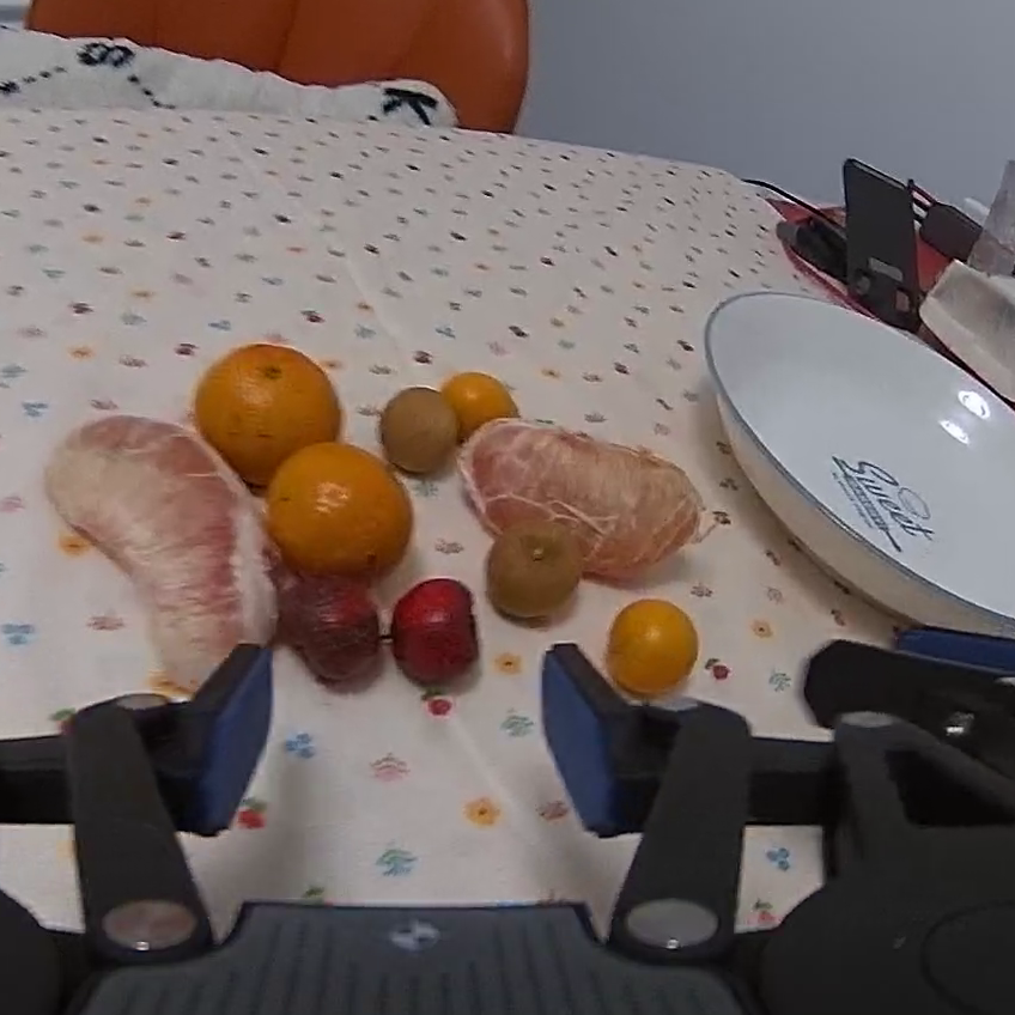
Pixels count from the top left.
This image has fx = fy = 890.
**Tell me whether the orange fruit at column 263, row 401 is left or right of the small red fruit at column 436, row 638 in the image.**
left

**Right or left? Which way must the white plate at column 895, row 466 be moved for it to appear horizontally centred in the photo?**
left

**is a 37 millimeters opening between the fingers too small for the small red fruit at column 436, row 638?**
no

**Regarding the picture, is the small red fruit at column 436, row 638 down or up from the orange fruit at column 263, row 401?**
down

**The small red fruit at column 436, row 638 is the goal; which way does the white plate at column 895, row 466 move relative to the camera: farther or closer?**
closer

